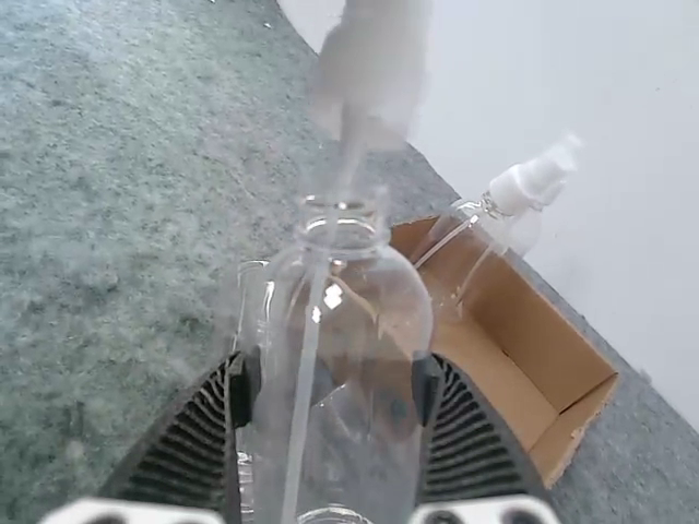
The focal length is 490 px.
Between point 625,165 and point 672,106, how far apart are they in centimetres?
5.6

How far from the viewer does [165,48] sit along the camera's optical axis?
17.12 inches

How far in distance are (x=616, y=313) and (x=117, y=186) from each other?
42.5cm

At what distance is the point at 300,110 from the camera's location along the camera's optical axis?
48.6cm

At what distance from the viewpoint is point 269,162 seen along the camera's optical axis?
1.281 ft

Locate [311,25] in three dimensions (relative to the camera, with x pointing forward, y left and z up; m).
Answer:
(0.620, 0.061, 0.298)

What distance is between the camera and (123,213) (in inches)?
10.92

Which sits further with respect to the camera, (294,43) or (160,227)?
(294,43)

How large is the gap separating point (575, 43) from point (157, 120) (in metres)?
0.357

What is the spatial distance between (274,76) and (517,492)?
0.502 m

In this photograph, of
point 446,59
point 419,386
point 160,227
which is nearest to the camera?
point 419,386

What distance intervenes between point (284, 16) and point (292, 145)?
12.37 inches

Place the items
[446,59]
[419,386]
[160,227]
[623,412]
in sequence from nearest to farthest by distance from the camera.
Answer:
1. [419,386]
2. [160,227]
3. [623,412]
4. [446,59]

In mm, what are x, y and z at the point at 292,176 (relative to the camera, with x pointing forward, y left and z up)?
(393, 55, 69)

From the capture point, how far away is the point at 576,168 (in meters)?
0.456

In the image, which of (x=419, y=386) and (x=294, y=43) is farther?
(x=294, y=43)

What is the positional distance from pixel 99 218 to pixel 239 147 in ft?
0.466

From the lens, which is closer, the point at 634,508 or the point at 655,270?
the point at 634,508

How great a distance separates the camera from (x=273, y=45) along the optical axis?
56.7 centimetres

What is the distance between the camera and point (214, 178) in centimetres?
34.0

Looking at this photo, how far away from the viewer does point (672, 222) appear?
41.6 centimetres

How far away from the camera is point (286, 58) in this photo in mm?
561

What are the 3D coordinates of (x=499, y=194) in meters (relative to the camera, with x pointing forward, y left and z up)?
(0.264, -0.074, 0.036)
